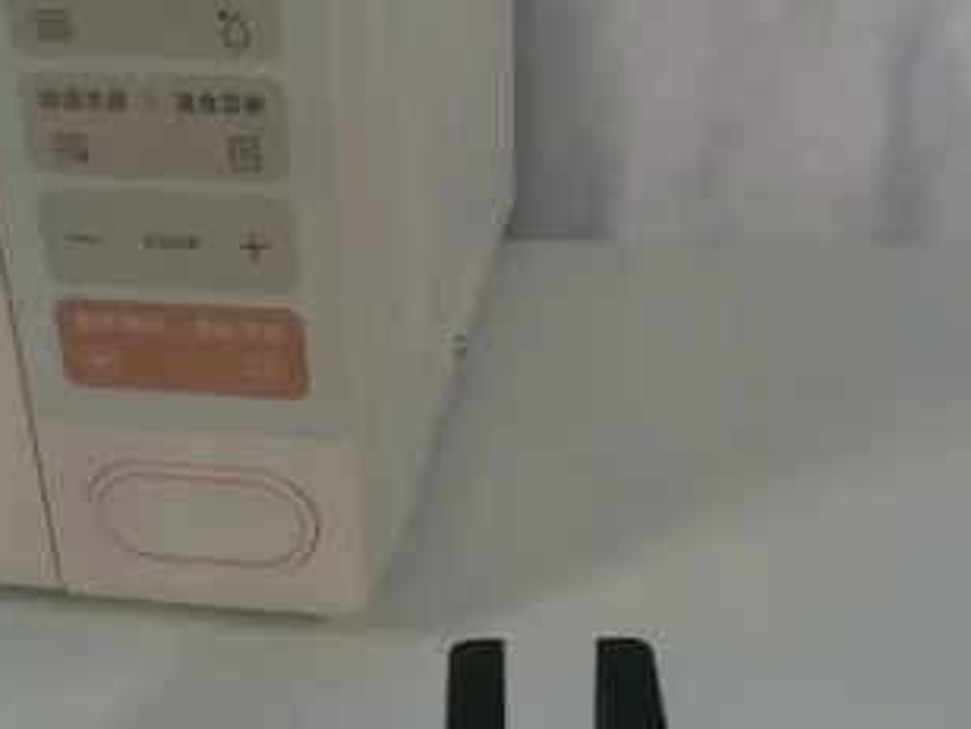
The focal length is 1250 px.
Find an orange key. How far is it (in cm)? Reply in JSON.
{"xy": [187, 355], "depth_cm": 29.1}
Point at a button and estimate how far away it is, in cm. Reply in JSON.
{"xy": [212, 519], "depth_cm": 31.2}
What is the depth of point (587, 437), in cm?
42.1
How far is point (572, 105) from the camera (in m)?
0.607
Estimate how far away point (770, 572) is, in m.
0.347
